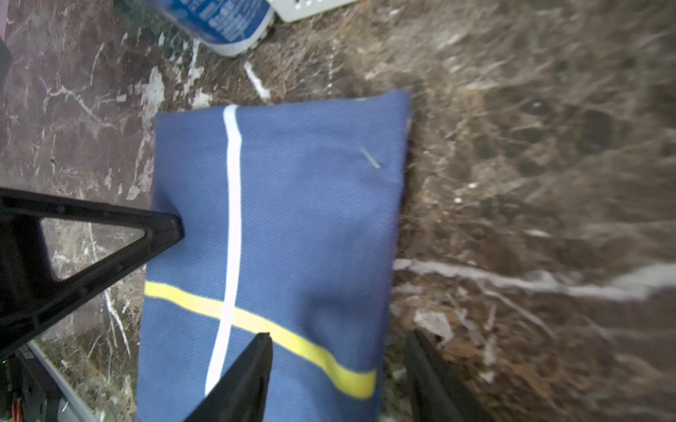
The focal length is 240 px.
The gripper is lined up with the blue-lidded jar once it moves 5.6 cm to the left and 11.5 cm up.
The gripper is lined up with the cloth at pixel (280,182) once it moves 2.8 cm to the left and 4.7 cm up.
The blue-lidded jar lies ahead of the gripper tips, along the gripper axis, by 8.9 cm.
